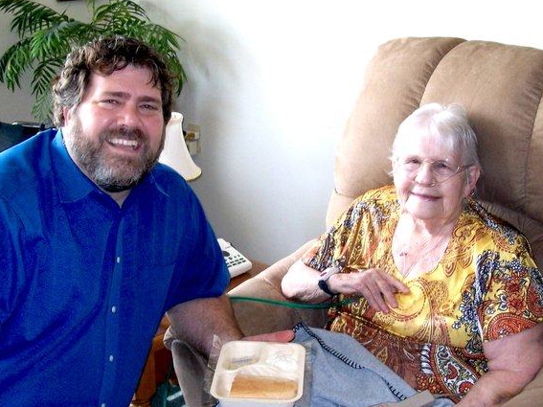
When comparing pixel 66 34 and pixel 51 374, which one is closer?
pixel 51 374

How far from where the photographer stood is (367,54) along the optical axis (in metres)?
2.51

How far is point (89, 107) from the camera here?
140cm

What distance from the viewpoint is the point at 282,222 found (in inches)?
116

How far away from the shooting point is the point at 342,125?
2643 mm

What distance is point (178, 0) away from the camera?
3.07 m

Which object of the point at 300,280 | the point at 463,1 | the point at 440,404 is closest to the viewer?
the point at 440,404

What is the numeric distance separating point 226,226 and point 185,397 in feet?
5.05

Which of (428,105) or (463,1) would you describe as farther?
(463,1)

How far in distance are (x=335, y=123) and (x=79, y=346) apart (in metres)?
1.54

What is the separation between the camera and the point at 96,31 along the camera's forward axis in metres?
2.83

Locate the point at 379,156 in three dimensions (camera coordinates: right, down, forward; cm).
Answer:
(28, -12, 192)

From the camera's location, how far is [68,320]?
1.33 metres

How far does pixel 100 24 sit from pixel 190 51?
1.34ft

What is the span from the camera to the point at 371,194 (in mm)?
1884

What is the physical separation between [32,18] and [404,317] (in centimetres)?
204

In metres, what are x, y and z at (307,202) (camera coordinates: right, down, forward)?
(0.14, 0.00, 2.84)

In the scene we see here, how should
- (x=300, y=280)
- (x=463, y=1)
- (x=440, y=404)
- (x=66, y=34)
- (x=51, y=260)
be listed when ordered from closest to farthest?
(x=51, y=260)
(x=440, y=404)
(x=300, y=280)
(x=463, y=1)
(x=66, y=34)

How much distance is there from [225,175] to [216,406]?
168 cm

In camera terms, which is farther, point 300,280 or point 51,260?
point 300,280

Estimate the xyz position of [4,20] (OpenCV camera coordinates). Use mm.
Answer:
(-1111, -760, 3054)

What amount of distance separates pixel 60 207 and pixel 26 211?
0.24ft

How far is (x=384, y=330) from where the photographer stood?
172cm
